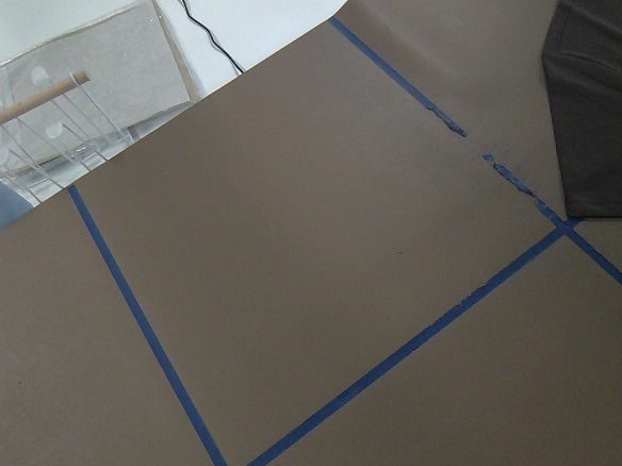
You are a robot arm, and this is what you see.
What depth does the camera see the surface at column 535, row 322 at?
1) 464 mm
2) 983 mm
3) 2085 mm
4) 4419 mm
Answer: 1)
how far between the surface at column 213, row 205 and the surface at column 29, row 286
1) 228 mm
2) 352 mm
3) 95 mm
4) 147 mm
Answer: 1)
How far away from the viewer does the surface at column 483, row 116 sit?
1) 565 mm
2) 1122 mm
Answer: 1)
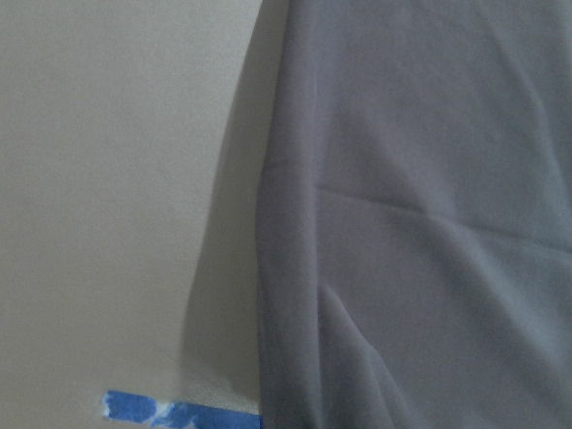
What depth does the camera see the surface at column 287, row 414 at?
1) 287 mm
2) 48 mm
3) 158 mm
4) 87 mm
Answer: 3)
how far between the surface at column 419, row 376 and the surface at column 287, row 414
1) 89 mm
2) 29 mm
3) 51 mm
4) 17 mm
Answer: 1)
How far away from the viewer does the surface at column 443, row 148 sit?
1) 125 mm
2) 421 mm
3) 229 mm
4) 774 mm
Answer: 3)
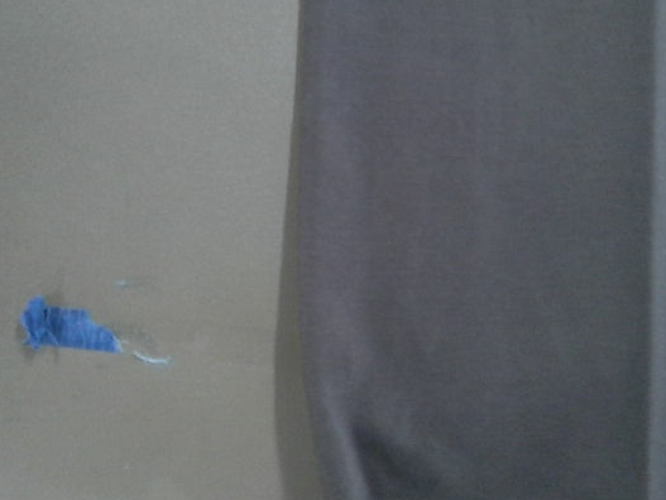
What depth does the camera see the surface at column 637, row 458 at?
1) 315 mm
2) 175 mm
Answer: 2)
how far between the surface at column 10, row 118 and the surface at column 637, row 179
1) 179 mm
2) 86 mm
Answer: 1)
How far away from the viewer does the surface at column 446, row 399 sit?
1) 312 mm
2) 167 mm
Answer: 2)
